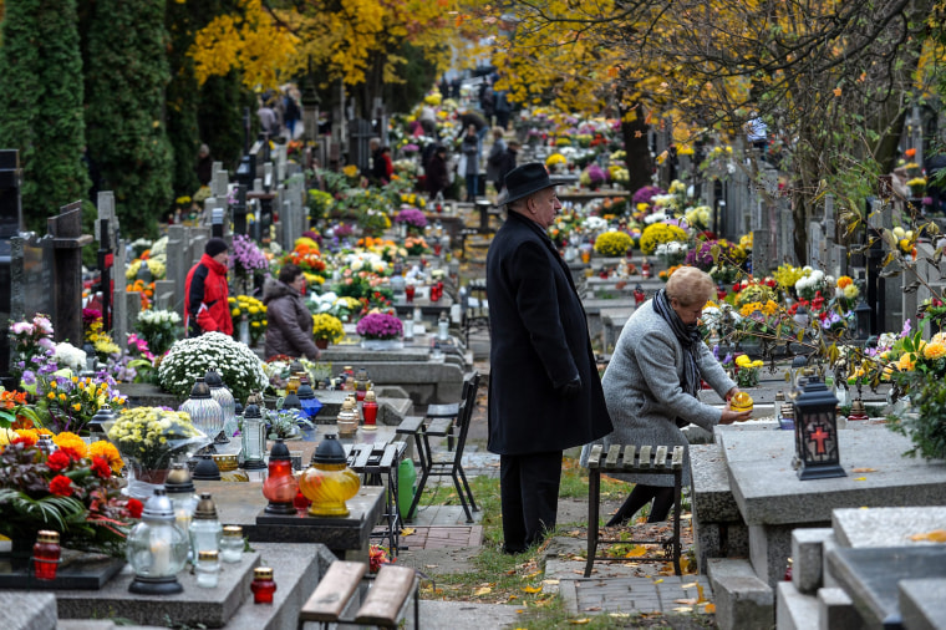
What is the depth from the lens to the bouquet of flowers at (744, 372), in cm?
2173.4
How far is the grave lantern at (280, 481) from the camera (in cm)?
1345.3
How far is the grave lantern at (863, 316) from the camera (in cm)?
2375.0
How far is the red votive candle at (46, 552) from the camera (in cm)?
1135.9
